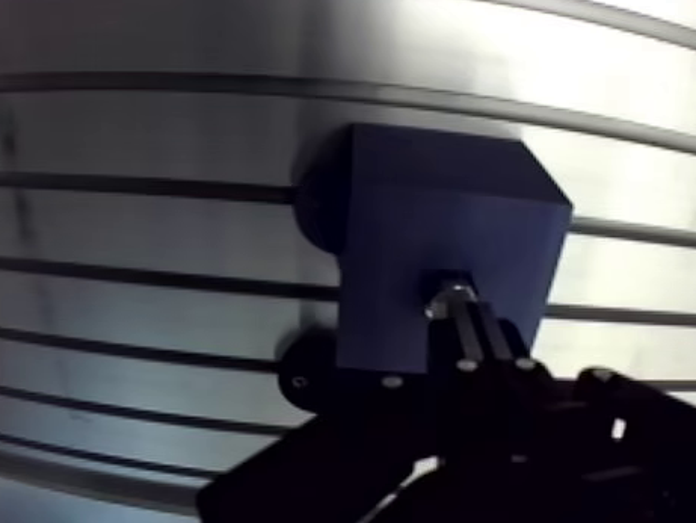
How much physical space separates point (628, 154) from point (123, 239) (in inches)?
9.64

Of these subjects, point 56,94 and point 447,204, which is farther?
point 56,94

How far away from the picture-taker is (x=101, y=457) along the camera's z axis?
1.175 feet

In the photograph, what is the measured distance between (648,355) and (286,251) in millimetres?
214

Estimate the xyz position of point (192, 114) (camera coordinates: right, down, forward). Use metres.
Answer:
(-0.067, -0.064, 0.240)

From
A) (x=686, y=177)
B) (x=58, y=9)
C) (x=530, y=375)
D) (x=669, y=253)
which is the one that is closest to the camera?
(x=530, y=375)

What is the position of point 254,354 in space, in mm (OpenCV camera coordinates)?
(-50, 49, 304)

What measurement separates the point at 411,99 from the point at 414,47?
2.4cm

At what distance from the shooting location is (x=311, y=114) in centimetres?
24.0

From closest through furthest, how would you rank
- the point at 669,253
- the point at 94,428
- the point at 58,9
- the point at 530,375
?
the point at 530,375, the point at 58,9, the point at 669,253, the point at 94,428

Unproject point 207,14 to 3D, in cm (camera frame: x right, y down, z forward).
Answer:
(-5.8, -10.1, 21.8)

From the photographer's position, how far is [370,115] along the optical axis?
240 mm

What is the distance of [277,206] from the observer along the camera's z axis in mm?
262

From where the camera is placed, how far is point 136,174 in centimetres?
25.3

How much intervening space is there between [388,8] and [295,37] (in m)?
0.04

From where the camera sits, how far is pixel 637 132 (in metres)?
0.24

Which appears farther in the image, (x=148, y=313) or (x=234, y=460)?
(x=234, y=460)

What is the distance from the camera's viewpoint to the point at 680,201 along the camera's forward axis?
0.830 ft

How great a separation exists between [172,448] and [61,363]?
0.292 ft

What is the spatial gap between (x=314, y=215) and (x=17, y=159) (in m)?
0.15

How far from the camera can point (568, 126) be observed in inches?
9.55

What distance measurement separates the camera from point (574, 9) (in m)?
0.22

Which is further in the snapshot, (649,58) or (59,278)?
(59,278)
